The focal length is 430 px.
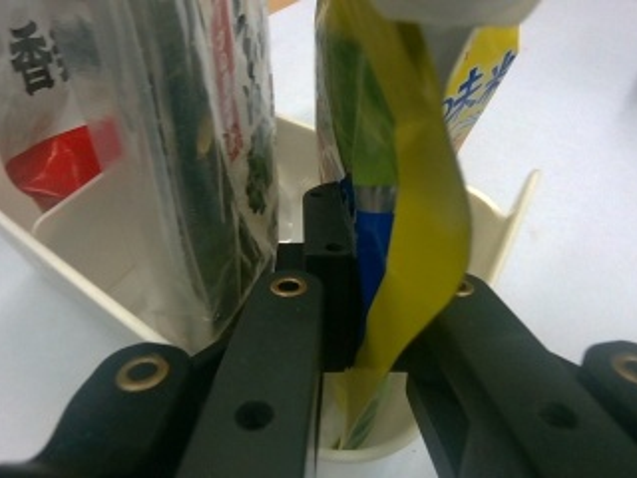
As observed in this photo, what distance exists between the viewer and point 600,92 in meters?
0.361

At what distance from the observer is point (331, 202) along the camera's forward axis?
10.6 cm

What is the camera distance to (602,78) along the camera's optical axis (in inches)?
14.87

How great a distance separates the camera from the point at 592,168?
29.7 centimetres

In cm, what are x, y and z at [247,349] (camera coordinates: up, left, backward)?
(-1.6, 1.0, -6.3)

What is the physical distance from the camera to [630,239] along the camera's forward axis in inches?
9.97

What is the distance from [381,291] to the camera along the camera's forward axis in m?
0.080

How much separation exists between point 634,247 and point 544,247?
53 millimetres

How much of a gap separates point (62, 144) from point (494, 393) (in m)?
0.215

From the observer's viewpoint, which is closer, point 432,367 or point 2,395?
point 432,367

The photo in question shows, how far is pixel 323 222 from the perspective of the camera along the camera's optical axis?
0.096m

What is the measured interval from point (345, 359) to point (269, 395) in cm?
3.6

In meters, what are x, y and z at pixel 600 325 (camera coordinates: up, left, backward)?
(-0.044, -0.142, -0.216)

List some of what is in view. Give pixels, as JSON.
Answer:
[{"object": "yellow snack packet", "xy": [411, 222]}]

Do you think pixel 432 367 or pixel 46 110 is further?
pixel 46 110

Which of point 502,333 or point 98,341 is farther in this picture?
point 98,341

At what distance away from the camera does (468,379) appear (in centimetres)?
6.0

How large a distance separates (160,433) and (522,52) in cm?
46.5
